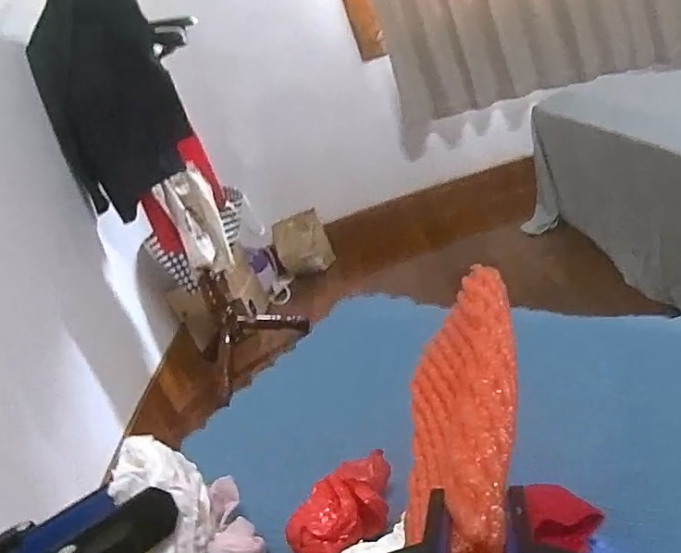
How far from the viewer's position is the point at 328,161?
2539 millimetres

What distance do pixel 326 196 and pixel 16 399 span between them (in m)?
1.731

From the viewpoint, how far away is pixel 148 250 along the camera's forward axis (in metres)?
2.041

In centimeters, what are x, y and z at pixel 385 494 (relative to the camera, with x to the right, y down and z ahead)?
(2.7, 14.8, 36.9)

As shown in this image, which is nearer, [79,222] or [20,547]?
[20,547]

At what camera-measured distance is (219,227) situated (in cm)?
182.2

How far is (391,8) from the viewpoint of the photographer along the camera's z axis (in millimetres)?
2229

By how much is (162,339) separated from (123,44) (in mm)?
1031

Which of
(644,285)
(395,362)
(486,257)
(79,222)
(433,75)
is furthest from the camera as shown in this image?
(433,75)

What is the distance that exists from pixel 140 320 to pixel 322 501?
1.678m

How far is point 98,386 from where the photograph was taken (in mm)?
1485

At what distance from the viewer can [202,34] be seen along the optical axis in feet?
7.622

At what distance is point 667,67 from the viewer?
7.341 feet

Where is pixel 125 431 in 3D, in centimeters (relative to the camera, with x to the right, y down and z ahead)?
(-64.5, 41.9, 153.7)

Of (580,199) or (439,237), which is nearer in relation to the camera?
(580,199)

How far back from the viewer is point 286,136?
2.497 m

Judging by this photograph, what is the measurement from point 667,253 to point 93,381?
1.526 metres

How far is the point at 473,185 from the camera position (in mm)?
2522

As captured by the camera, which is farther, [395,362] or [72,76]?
[72,76]

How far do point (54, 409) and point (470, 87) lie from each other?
2001mm

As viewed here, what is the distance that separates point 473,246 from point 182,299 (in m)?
1.140

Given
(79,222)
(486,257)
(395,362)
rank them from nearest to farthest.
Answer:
(395,362) < (79,222) < (486,257)

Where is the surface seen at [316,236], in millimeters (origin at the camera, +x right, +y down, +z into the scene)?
(-107, -178, 2526)
